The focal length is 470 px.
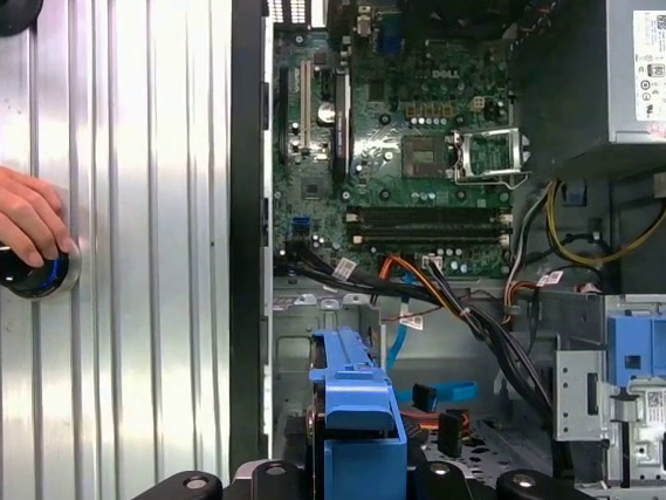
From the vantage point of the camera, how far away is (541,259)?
0.46 meters

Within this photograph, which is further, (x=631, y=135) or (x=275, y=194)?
(x=275, y=194)

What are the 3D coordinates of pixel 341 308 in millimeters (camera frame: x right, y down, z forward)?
(5, 40, 316)

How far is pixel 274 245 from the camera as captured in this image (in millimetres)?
443

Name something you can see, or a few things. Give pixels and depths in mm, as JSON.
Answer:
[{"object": "blue bracket", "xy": [356, 425], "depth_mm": 118}]

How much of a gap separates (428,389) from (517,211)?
267 millimetres

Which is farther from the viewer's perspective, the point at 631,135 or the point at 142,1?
the point at 142,1

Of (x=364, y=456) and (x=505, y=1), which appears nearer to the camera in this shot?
(x=364, y=456)

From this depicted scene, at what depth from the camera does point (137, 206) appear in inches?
18.27

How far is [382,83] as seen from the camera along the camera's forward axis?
1.516 ft

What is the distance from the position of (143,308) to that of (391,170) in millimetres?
283

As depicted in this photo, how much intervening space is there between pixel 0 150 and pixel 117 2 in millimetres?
192

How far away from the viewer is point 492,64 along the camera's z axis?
1.537 ft

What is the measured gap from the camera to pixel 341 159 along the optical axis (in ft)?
1.27

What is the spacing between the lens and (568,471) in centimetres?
32.3

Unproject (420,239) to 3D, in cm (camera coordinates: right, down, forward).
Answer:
(8.4, -1.0, 44.8)

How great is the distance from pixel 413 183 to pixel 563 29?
0.17 metres

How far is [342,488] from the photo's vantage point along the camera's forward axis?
0.383 feet
